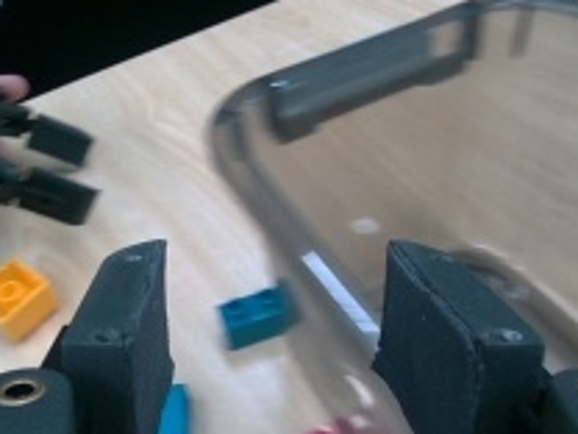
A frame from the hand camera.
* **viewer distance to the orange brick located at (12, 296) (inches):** 12
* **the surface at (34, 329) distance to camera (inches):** 12
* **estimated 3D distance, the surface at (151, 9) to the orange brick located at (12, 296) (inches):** 35
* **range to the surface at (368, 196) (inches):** 11
